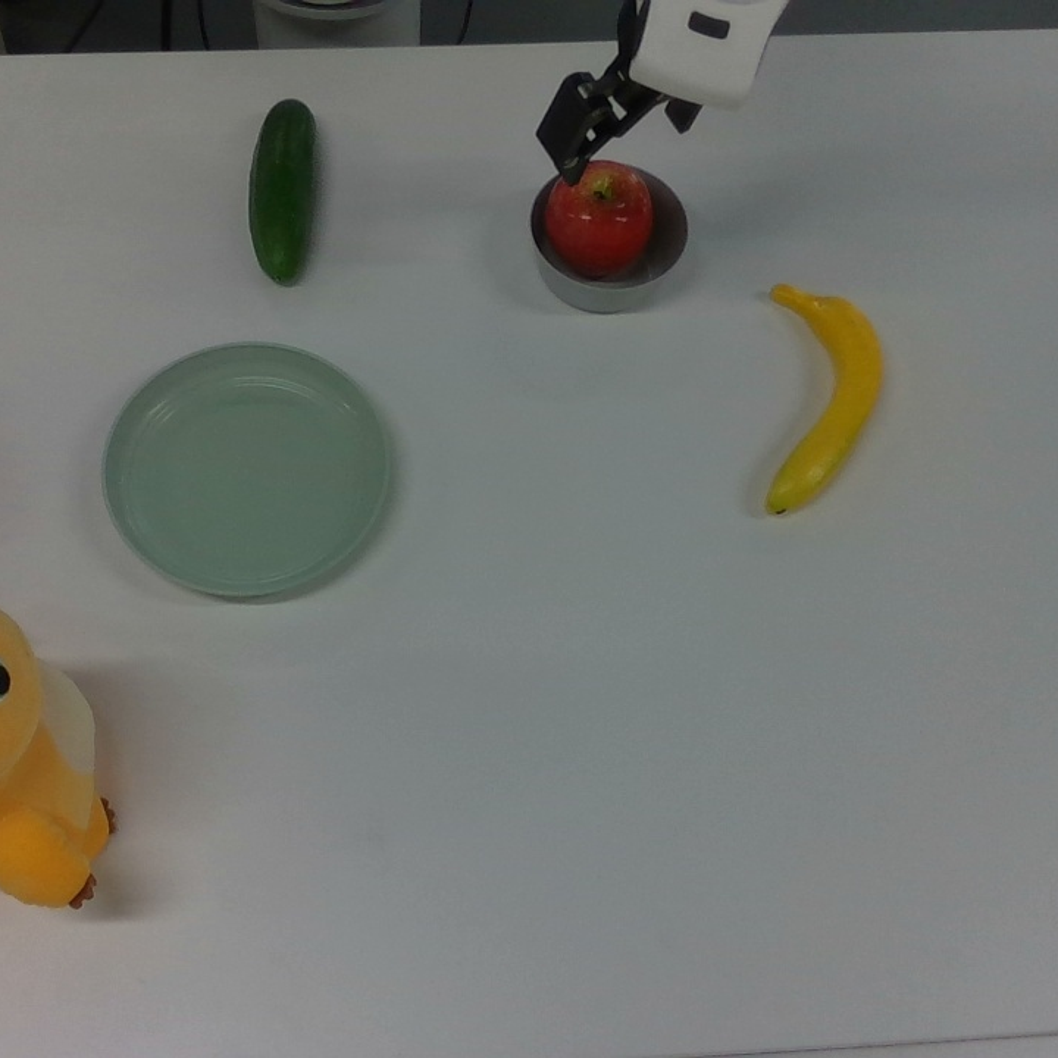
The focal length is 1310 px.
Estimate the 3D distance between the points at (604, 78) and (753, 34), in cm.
12.0
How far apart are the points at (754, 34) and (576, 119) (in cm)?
13.2
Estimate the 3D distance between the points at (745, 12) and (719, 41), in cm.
2.1
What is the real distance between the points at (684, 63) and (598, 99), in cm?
10.4
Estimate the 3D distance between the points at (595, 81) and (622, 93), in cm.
1.9
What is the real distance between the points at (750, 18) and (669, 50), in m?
0.046
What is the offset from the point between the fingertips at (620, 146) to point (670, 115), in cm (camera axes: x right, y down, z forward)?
3.6, -2.4, 1.0
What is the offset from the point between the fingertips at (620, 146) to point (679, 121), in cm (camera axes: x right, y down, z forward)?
4.1, -1.8, 0.5
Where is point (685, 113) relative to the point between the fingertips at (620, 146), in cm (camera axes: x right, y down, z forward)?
4.3, -2.0, -0.7
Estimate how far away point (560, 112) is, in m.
0.798
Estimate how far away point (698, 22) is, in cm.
68.0
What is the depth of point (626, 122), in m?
0.810
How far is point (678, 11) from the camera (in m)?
0.679
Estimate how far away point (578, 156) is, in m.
0.847
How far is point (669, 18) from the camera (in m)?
0.679
